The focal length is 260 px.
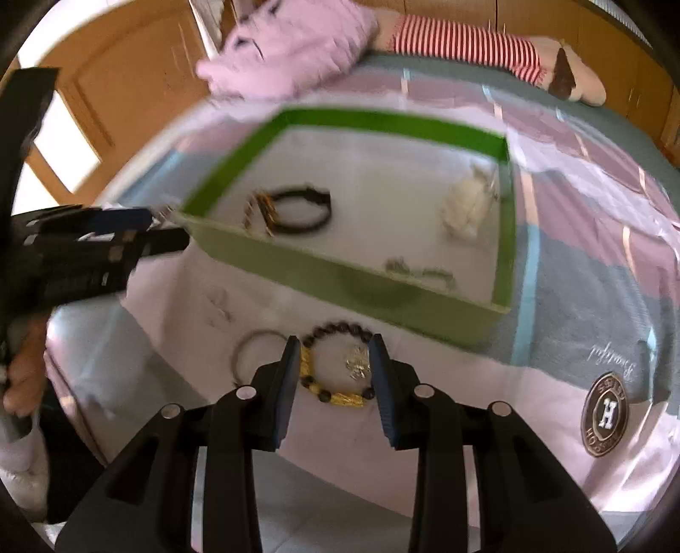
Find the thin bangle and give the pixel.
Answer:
(251, 353)

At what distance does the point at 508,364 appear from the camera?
0.17 meters

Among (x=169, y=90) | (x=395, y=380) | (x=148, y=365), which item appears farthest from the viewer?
(x=169, y=90)

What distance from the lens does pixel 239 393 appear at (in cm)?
7.4

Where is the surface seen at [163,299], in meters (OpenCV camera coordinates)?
(-0.197, 0.025, 0.250)

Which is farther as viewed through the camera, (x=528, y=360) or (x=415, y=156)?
(x=415, y=156)

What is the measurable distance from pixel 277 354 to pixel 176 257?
18.9 cm

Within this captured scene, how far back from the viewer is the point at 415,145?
0.27m

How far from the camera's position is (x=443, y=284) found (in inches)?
8.22

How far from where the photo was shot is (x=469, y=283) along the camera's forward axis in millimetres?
205

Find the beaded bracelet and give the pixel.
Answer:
(335,368)

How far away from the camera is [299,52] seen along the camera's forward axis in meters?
0.46

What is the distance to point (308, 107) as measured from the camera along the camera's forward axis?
277mm

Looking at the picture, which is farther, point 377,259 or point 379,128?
point 379,128

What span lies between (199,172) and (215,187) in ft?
0.61

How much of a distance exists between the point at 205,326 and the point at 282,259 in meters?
0.11

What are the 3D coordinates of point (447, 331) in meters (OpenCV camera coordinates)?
(0.078, 0.038, 0.169)

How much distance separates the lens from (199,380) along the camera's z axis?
198 mm

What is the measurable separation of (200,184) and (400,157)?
0.23m
